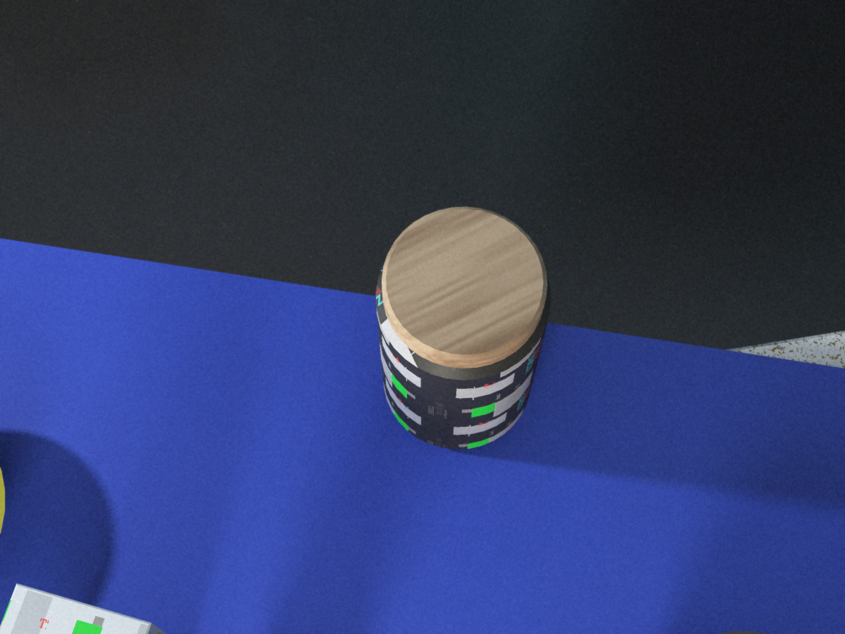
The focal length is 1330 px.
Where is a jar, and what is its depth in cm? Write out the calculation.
Pixel: (461, 325)
Opposite edges: (378, 335), (547, 320)
Apparent span = √((547 − 378)² + (335 − 320)²) = 170 px
Real span ≈ 7.8 cm
Depth = focal length × real span / apparent span = 1330 × 7.8 / 170 = 61.0 cm
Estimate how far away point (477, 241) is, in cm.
60.3
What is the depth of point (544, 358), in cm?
73.9
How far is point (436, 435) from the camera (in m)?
0.70
